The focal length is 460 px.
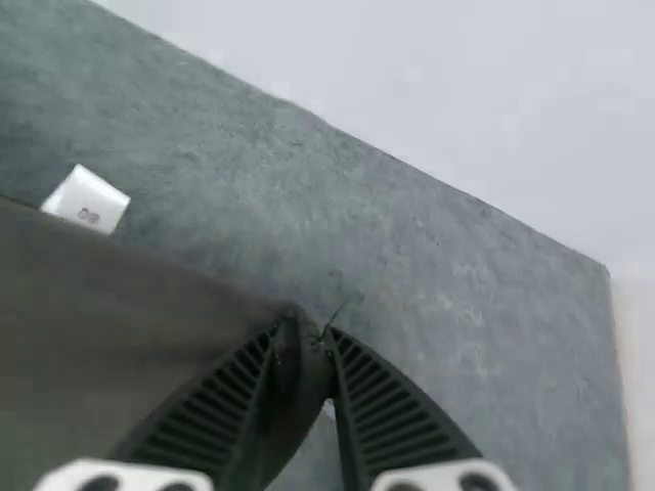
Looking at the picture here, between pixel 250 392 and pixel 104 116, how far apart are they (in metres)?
0.298

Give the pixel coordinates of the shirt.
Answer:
[124, 337]

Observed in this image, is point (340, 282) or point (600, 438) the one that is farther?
point (600, 438)

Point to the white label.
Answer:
(87, 203)

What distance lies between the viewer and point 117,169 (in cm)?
31.8

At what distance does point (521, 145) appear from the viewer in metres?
0.427

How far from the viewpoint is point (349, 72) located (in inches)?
15.31

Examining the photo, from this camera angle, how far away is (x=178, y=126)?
35.1cm

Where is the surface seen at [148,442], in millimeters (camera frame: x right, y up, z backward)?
(-33, -34, -80)

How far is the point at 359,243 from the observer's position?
1.275 feet

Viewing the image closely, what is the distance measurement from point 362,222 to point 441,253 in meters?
0.085

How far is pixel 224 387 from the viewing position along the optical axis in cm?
9.8

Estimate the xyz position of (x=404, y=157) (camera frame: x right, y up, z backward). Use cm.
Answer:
(6.8, 8.9, -46.1)

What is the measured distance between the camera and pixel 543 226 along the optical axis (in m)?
0.518

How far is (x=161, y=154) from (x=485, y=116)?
0.271 meters

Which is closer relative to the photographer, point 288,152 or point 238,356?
point 238,356

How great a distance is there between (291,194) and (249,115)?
0.253 ft

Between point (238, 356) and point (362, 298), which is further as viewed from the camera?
point (362, 298)

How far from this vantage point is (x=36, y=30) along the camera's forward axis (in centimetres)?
32.7
